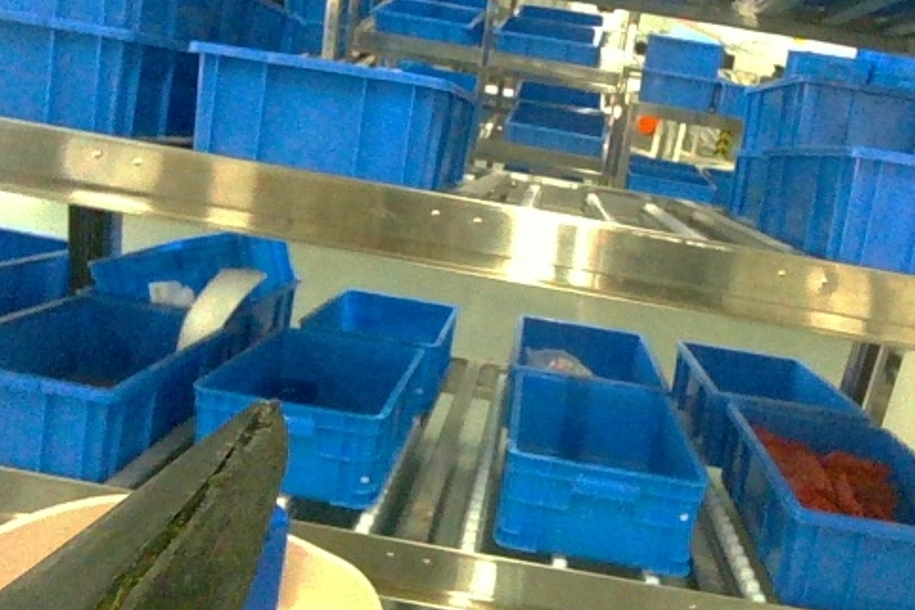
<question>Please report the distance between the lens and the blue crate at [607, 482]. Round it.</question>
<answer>123 cm from the camera.</answer>
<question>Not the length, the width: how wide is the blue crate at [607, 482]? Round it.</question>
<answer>Close to 32 cm.</answer>
